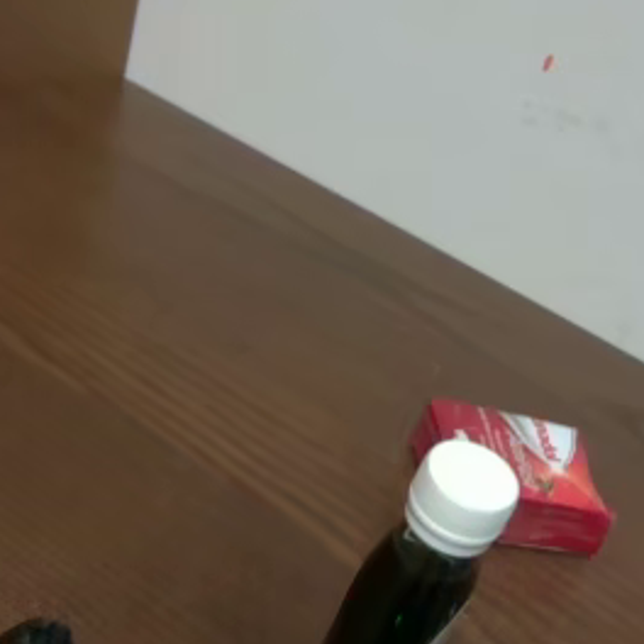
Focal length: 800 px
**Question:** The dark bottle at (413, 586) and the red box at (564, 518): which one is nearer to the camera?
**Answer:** The dark bottle, it seems.

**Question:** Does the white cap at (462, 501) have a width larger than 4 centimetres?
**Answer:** No.

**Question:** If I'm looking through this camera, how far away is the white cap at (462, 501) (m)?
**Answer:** It's roughly 0.217 metres from the lens.

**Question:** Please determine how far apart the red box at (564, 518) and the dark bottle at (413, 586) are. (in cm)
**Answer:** Straight line: 16.2 centimetres.

